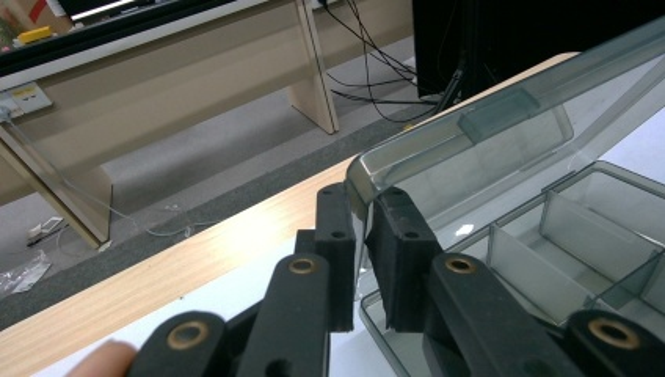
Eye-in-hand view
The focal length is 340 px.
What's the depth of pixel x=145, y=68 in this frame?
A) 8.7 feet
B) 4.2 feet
B) 4.2 feet
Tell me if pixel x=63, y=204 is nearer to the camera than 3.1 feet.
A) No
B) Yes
A) No
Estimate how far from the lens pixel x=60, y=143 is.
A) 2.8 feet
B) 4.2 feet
B) 4.2 feet
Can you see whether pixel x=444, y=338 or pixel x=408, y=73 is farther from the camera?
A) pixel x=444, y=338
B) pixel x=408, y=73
B) pixel x=408, y=73
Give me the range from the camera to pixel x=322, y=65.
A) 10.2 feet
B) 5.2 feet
B) 5.2 feet
